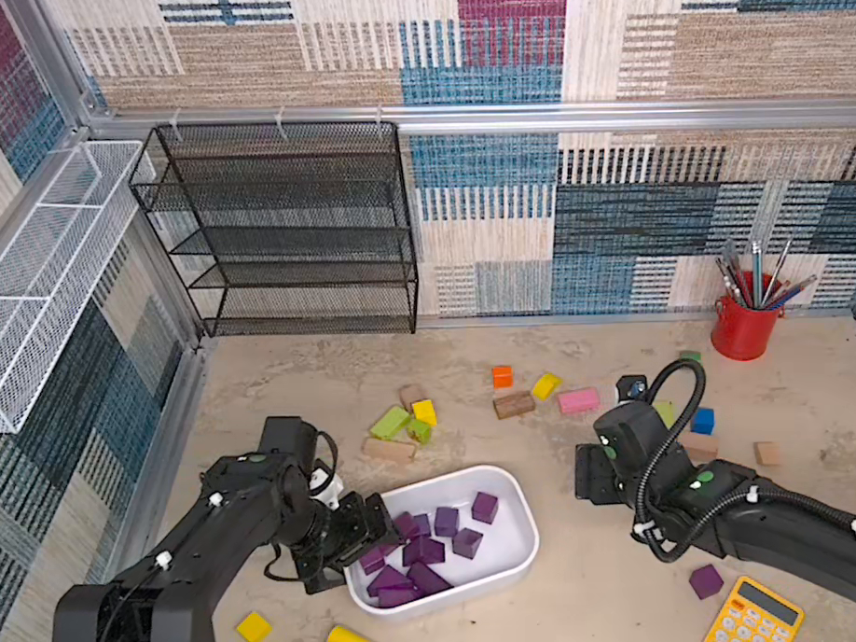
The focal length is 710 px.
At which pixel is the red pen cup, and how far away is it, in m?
(738, 332), 1.159 m
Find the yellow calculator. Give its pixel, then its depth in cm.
(751, 641), 86.8 cm
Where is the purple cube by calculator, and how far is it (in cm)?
(707, 581), 91.4 cm
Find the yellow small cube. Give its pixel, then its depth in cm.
(255, 628), 89.0 cm
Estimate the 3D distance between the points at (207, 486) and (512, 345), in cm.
66.1
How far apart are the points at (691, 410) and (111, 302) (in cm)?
84.6
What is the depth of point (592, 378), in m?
1.15
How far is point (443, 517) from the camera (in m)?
0.96
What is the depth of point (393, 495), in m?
0.95
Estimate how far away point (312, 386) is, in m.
1.16
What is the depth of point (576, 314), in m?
1.27
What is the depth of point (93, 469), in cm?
97.9
